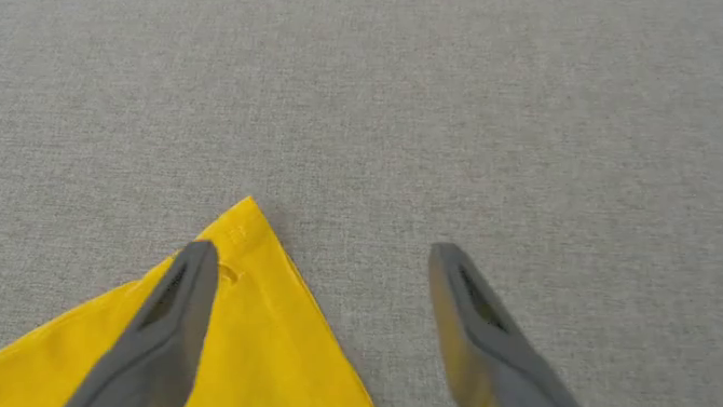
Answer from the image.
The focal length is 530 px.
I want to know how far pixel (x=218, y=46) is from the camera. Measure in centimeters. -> Approx. 29.3 cm.
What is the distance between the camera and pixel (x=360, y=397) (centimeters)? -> Approx. 20.3 cm.
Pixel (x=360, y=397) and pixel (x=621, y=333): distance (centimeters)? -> Approx. 10.8 cm.
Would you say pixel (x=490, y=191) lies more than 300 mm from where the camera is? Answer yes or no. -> No.
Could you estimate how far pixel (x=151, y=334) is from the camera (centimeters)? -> Approx. 7.9 cm.
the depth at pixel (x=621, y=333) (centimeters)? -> Approx. 22.1 cm.
